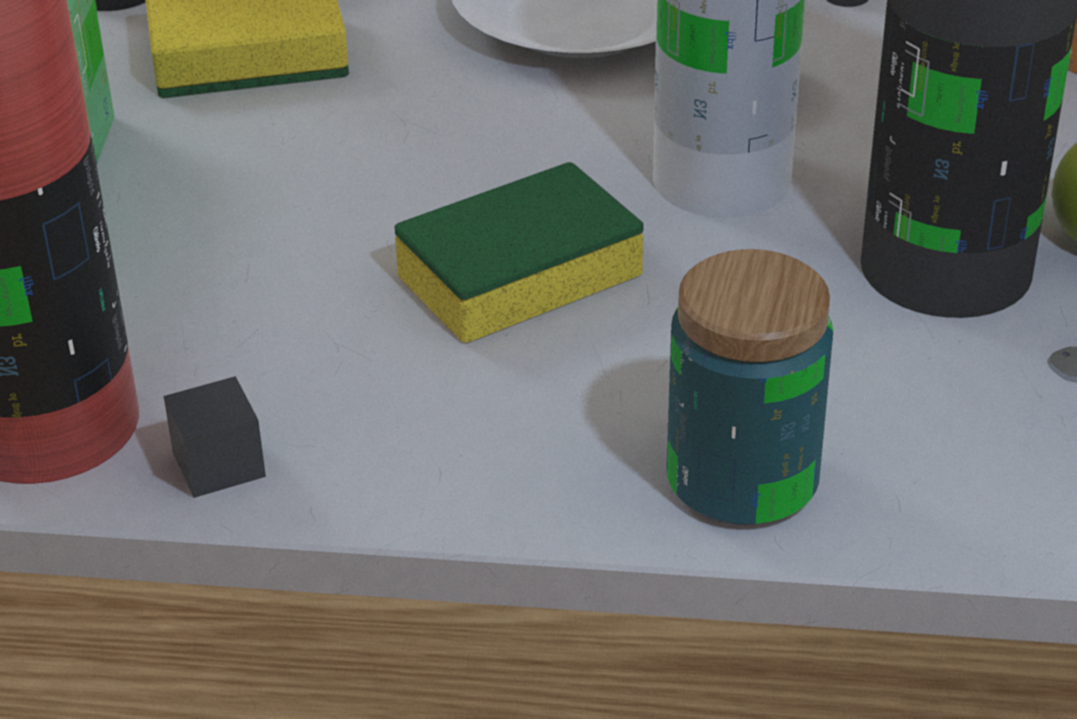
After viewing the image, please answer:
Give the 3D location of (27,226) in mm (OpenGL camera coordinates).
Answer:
(-214, 55, -862)

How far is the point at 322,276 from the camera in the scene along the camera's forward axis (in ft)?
3.50

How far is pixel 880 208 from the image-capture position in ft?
3.35

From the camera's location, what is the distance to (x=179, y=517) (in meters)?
0.93

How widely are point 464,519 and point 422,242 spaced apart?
173 mm

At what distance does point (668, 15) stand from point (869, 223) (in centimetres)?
14.7

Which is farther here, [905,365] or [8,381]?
[905,365]

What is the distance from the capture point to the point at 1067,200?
1.05 metres

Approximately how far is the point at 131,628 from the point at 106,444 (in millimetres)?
1217

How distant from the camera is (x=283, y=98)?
1.20 metres

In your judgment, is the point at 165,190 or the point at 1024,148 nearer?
the point at 1024,148

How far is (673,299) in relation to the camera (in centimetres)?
104.7

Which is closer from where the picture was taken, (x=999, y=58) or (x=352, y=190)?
(x=999, y=58)

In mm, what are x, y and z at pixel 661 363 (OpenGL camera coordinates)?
(60, -2, -1006)

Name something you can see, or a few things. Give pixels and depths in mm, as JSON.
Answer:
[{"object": "block", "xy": [214, 436], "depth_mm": 919}]

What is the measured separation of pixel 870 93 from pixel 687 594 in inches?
16.32

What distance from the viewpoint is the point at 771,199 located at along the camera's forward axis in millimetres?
1106

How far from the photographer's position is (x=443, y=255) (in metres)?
1.02
